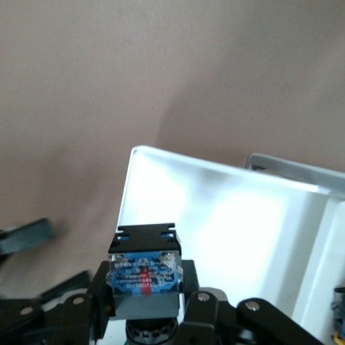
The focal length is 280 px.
Please report the distance between the lens and the button near <146, 277>. Use mm. -> Roughly 122 mm.
From where this photo was taken, how far away is the spot at pixel <16, 126> in mm? -> Roughly 302 mm.
Determine whether the spot at pixel <328, 296> or the spot at pixel <205, 331> is closer to the camera. -> The spot at pixel <205, 331>.
Looking at this photo, what's the depth of the spot at pixel <316, 298> in mm? -> Roughly 222 mm.
What's the length of the vector from the button near <146, 277> to the spot at pixel <138, 282> in mm? -> Roughly 4 mm.
For the log: distance between the spot at pixel <205, 331> and the spot at pixel <328, 296> in mm? -> Roughly 180 mm.
For this photo, is the spot at pixel <282, 171> or the spot at pixel <138, 282> closer to the camera? -> The spot at pixel <138, 282>.
Please report the distance between the lens and the spot at pixel <329, 298>. Use mm. -> Roughly 221 mm.
